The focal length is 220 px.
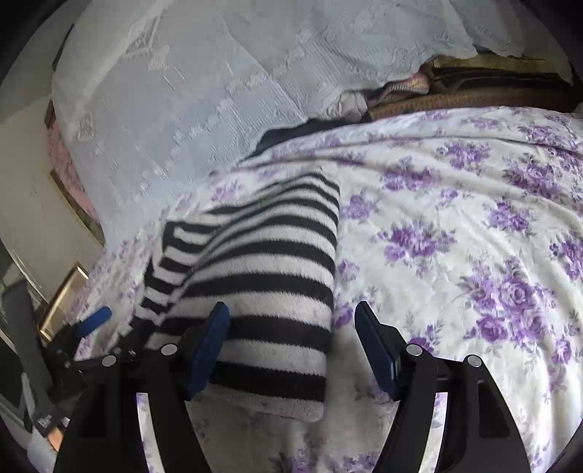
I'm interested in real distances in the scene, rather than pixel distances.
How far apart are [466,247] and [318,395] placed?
13.3 centimetres

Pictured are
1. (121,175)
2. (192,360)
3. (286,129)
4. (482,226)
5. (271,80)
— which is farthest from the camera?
(121,175)

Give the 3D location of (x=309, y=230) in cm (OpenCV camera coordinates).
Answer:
(1.2, -1.2, 16.6)

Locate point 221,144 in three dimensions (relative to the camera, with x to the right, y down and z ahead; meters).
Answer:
(-0.200, -0.288, 0.560)

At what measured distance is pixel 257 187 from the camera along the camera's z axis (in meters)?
0.371

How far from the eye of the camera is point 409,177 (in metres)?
0.201

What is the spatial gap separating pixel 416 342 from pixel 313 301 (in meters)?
0.065

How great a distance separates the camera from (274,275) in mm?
135

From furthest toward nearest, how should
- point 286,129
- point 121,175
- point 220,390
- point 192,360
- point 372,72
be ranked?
point 121,175 → point 286,129 → point 372,72 → point 220,390 → point 192,360

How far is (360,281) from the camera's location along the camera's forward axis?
151mm

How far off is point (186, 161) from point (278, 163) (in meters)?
0.385

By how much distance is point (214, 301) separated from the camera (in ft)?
0.445

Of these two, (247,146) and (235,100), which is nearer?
(235,100)

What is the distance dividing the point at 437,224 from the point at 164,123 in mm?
716

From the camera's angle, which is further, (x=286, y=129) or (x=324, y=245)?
(x=286, y=129)

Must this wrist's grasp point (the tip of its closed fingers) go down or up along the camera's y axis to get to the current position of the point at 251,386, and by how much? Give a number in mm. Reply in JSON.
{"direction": "down", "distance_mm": 35}

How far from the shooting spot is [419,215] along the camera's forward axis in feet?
0.535

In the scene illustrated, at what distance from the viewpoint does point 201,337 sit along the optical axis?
8.2 centimetres

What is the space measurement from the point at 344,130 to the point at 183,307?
319 millimetres

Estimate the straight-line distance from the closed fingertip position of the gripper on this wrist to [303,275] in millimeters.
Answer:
21

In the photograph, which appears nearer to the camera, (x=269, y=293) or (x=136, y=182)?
(x=269, y=293)

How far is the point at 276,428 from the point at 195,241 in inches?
8.70

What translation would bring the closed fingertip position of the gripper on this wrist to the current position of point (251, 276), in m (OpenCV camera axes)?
(-0.027, -0.018, 0.008)

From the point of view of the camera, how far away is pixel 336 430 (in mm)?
79

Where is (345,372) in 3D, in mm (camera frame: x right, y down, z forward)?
(28, 67, 103)

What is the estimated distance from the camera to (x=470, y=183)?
151 millimetres

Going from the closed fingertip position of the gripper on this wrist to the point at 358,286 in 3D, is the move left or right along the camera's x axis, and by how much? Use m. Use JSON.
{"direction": "right", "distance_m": 0.044}
